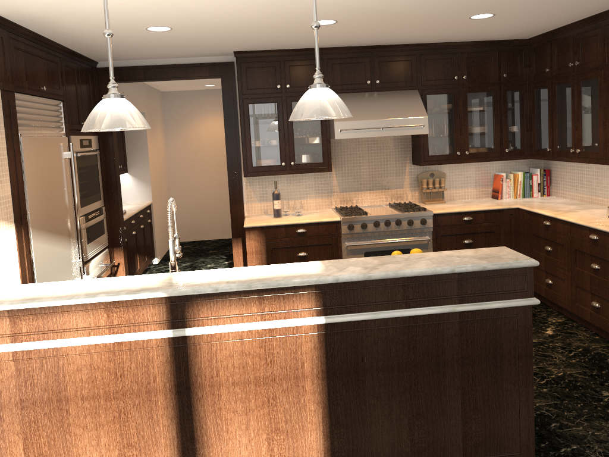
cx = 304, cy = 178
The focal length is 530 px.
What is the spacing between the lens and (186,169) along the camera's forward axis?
29.6 feet

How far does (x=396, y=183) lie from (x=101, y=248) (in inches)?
122

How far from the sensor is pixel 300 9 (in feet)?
11.8

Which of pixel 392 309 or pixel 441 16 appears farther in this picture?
pixel 441 16

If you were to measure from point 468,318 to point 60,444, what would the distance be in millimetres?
1931

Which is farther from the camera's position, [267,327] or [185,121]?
[185,121]

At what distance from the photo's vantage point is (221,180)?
29.8ft

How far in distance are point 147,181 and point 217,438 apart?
18.1 feet

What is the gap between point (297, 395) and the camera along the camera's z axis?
7.94 feet

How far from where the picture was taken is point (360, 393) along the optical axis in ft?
8.02

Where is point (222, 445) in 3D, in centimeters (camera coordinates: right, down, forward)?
(-38, 122, 241)

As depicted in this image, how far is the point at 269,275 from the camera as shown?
8.00ft

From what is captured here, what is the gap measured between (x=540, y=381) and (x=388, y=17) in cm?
281

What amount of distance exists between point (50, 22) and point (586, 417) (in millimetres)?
4207

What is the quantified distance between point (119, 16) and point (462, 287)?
2.76 metres

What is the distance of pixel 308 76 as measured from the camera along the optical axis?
209 inches

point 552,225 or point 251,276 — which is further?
point 552,225

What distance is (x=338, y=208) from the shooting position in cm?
570

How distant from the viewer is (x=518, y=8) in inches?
156

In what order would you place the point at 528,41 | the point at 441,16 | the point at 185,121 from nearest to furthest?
1. the point at 441,16
2. the point at 528,41
3. the point at 185,121

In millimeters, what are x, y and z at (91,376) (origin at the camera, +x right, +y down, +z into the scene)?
(-944, 877, 2325)

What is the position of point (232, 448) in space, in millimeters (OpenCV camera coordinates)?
(-329, 1237, 2410)

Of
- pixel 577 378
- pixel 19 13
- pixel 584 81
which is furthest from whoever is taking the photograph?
pixel 584 81
